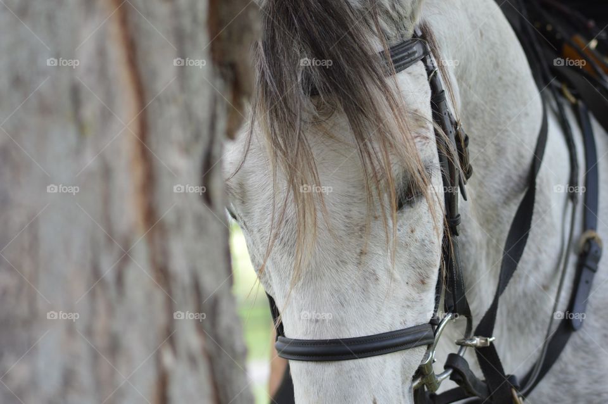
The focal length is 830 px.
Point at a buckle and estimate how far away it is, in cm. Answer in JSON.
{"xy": [475, 342], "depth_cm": 91.9}
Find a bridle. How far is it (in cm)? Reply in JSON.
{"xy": [451, 247], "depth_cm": 86.7}
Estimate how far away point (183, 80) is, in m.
0.514
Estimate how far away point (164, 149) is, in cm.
51.0
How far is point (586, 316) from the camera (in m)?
0.992
